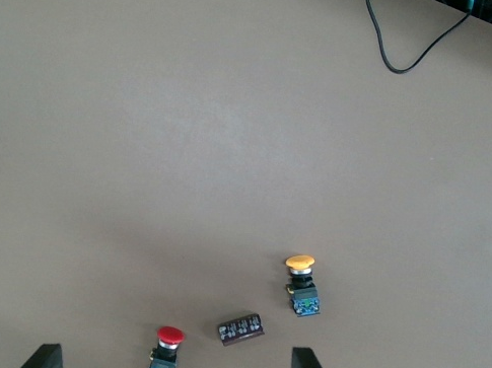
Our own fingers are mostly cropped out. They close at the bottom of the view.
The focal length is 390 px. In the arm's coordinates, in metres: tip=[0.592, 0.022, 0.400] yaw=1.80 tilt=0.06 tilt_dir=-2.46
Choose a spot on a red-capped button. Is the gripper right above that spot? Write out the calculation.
Red-capped button: pixel (168, 335)
Going straight down, the gripper lands at: (204, 239)
Gap right in the image ≈ -0.051 m
Gap up in the image ≈ -0.134 m
Image right, in the arm's axes = (cos(yaw), sin(yaw)) = (cos(1.80), sin(1.80)) = (-0.227, 0.974)
Image up, in the arm's axes = (-sin(yaw), cos(yaw)) = (-0.974, -0.227)
Move = gap right × image right + gap up × image up = -0.051 × (-0.227, 0.974) + (-0.134) × (-0.974, -0.227) = (0.142, -0.019) m
Goal = tip + move = (0.592, 0.022) + (0.142, -0.019) = (0.734, 0.003) m
Length of the move = √(0.142² + (-0.019)²) = 0.143 m
Lined up (within 0.02 m)? 0.143 ≥ 0.02, so no
